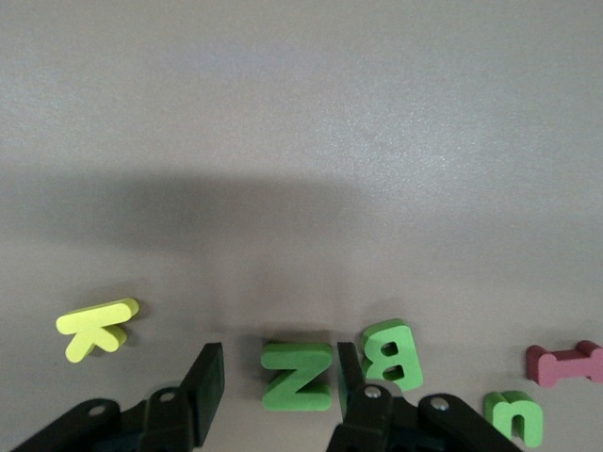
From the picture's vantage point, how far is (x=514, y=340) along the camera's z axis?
0.17 m

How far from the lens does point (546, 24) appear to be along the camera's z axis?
0.15 meters

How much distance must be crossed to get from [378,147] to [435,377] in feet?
0.36

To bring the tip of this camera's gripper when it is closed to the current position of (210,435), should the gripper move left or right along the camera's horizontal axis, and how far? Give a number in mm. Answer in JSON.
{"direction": "left", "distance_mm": 33}

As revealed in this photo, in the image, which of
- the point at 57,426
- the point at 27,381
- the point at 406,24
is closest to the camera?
the point at 57,426

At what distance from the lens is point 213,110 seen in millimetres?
151

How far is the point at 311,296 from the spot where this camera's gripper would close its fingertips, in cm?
3.3

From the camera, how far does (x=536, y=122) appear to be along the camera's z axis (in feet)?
0.50

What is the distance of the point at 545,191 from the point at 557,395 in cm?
9.7

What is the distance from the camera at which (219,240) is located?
0.16 metres

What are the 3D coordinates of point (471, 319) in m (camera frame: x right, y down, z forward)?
(0.076, 0.042, 0.165)

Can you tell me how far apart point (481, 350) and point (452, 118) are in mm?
106

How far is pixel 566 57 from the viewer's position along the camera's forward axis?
0.15 meters

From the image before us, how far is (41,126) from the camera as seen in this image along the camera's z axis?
0.15m

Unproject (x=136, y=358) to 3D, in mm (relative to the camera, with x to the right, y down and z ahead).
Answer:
(-77, 60, 166)

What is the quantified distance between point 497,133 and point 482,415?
13.1 centimetres

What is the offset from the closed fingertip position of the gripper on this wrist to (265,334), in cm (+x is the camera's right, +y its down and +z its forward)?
(-0.7, -1.1, 0.1)

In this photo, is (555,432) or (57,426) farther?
(555,432)

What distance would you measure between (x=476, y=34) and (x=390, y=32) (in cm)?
3.5

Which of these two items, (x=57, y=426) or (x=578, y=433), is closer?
(x=57, y=426)

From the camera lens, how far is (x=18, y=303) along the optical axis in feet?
0.53

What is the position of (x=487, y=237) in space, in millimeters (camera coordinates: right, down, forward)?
(81, 4, 159)

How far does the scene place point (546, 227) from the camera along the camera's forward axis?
0.16 m

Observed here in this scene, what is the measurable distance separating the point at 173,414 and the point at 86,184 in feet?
0.34

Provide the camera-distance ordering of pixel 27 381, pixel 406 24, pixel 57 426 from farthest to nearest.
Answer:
pixel 27 381 > pixel 406 24 > pixel 57 426

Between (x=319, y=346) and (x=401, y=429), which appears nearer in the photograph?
(x=401, y=429)

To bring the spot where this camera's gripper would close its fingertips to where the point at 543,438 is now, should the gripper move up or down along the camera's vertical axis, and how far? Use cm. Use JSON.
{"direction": "down", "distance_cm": 4.1}
